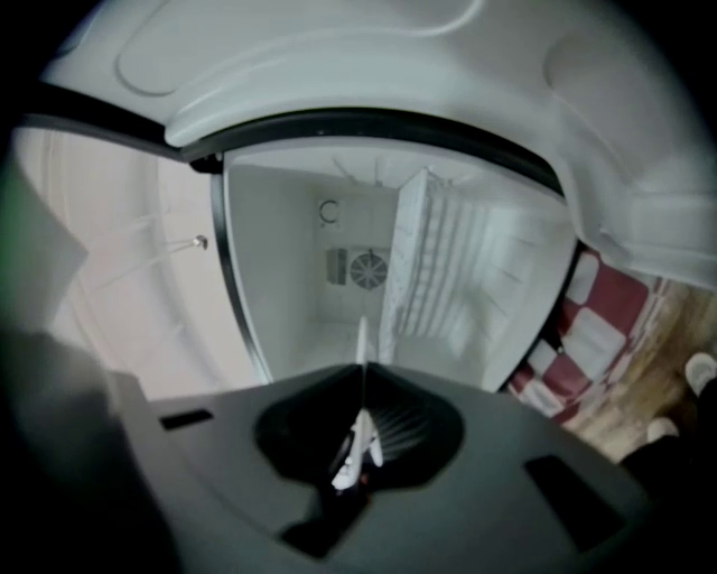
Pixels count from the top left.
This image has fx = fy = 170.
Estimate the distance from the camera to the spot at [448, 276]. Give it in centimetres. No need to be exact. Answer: approximately 36 centimetres
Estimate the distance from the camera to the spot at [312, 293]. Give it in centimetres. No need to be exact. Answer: approximately 39 centimetres
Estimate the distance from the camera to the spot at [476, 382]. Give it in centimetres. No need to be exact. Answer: approximately 27 centimetres
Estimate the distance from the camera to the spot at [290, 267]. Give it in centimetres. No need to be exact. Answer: approximately 28 centimetres
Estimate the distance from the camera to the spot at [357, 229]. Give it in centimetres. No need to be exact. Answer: approximately 33 centimetres
